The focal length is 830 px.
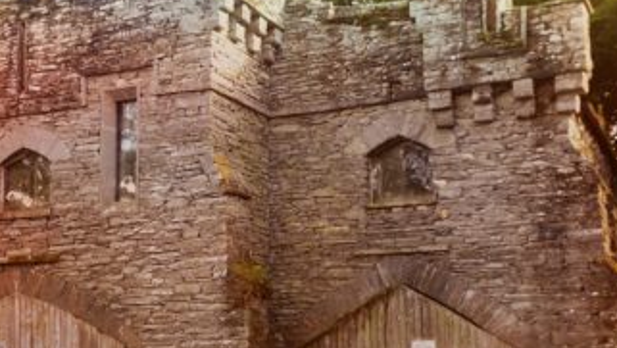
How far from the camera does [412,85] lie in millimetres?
11707

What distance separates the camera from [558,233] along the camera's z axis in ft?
34.7

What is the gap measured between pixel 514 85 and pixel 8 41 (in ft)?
24.8

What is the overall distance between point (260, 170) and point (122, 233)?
2.23 m

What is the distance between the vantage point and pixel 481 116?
11142mm

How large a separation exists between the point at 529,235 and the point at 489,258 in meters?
0.59

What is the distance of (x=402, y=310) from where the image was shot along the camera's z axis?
36.7 ft

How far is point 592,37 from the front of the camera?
16595 mm

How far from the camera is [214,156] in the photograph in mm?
11099

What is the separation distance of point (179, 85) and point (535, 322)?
560 centimetres

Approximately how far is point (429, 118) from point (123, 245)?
15.0 feet

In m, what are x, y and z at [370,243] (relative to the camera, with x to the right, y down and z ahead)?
(0.85, 0.97, 11.57)

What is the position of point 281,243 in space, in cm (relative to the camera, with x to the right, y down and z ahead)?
(-40, 102, 1215)

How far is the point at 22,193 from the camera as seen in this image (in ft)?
41.0

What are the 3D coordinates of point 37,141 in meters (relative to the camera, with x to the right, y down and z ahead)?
(-4.06, -0.49, 12.30)

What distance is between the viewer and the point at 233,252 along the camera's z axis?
10.9 metres

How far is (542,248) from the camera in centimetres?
1062

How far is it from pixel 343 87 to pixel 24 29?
4.97 meters
